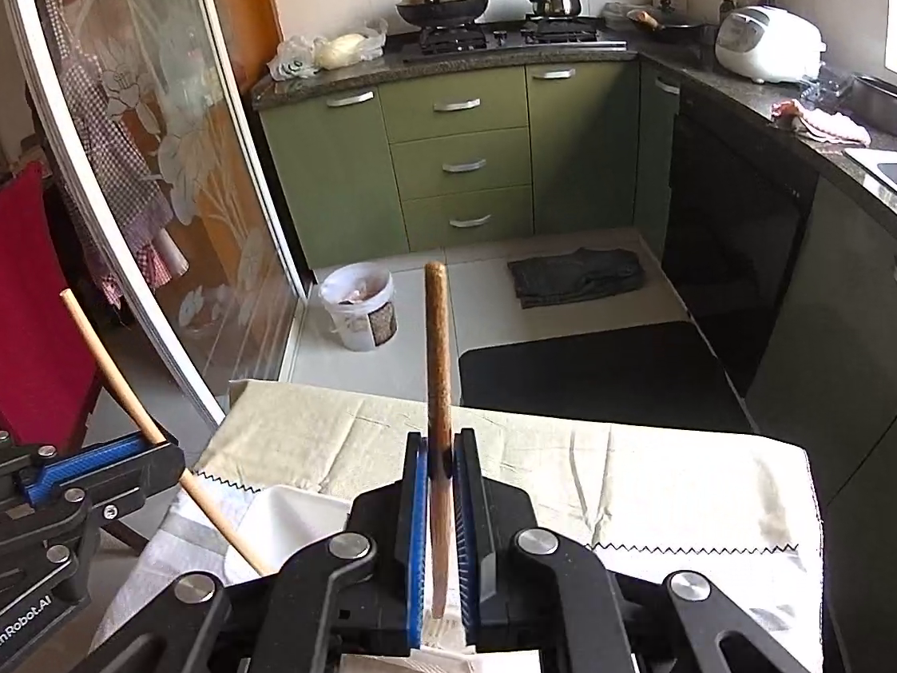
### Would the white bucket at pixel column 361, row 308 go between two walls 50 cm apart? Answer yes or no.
yes

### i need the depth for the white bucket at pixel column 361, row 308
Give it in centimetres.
150.1 cm

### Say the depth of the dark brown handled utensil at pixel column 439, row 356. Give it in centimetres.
13.7 cm

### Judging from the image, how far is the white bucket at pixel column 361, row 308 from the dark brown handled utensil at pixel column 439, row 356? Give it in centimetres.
138.4 cm

